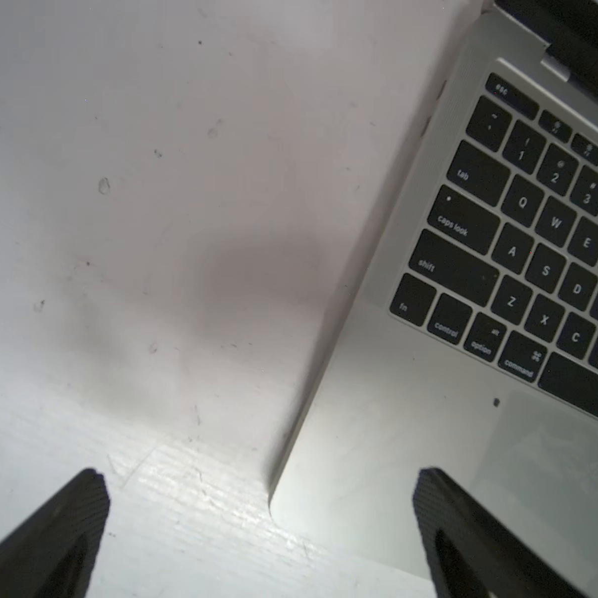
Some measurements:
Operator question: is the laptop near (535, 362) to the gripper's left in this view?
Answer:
nope
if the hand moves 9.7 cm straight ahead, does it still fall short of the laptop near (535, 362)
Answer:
nope
